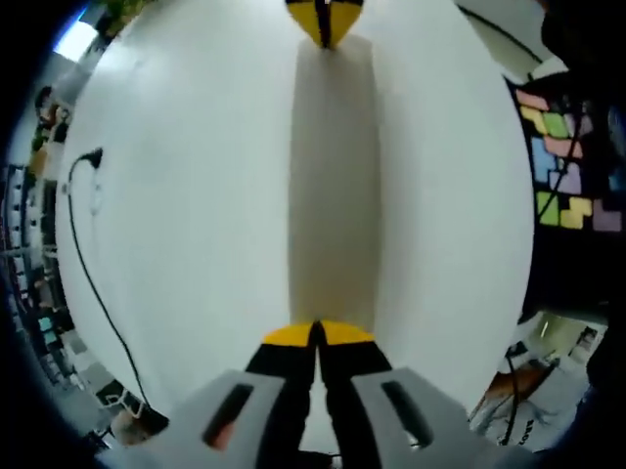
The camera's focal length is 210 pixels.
For the spot at 414,277 and the spot at 189,374, which is farther from the camera?
The spot at 189,374.
I want to know how far the spot at 189,374 is from the white tabletop at 196,245. Answer in mm.
Roughly 177 mm.
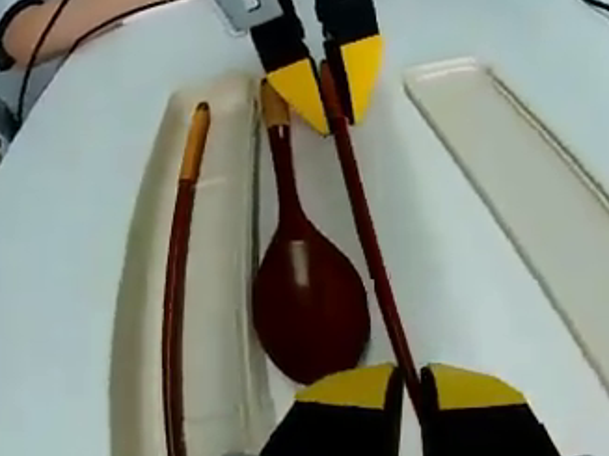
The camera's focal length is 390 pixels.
For the spot at 453,92 and the spot at 494,371, which is farther from the camera?
The spot at 453,92.
I want to know how far the spot at 608,144 is from the spot at 494,371. Answer in mm.
Roughly 141 mm.
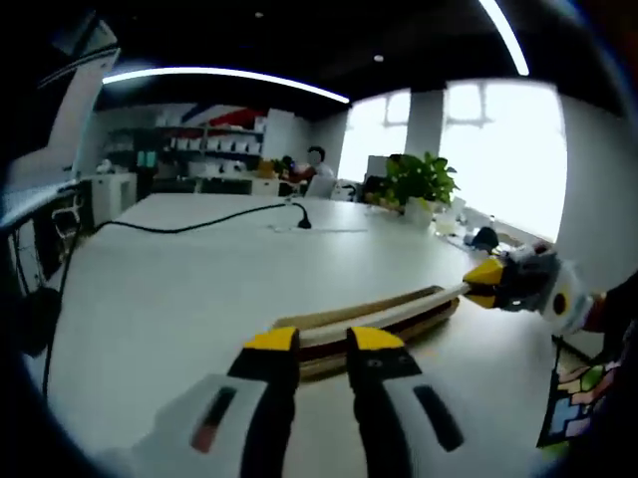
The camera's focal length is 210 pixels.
For the white desk at 179,289 and the potted plant at 419,184, which is farther from the camera?
The potted plant.
I want to know how far the cutlery case at 374,321 is from the potted plant at 419,184. Answer in mm.
Roughly 922 mm.
